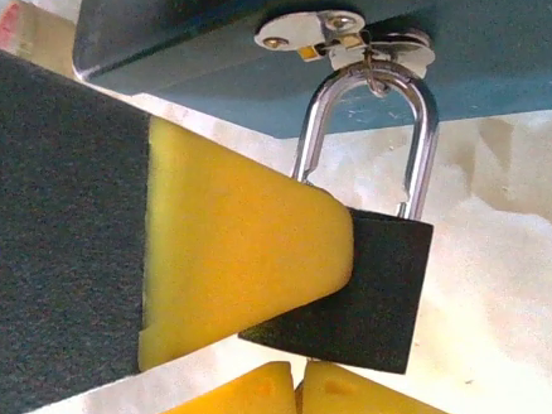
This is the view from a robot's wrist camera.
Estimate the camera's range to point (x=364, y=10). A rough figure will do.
Its depth is about 0.08 metres.
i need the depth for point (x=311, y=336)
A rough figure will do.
Its depth is about 0.09 metres.
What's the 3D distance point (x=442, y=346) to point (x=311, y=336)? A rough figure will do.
Close to 0.05 metres.
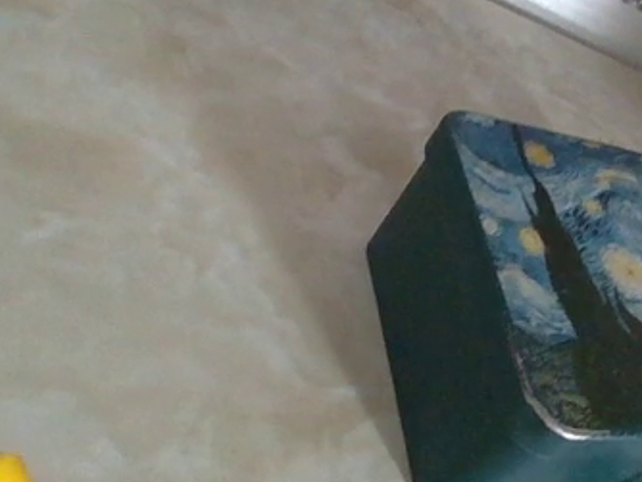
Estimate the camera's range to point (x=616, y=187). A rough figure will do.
Its depth is about 0.28 metres.
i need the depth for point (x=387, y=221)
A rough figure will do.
Its depth is about 0.30 metres.
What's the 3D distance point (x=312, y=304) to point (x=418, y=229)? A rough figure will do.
Close to 0.05 metres.
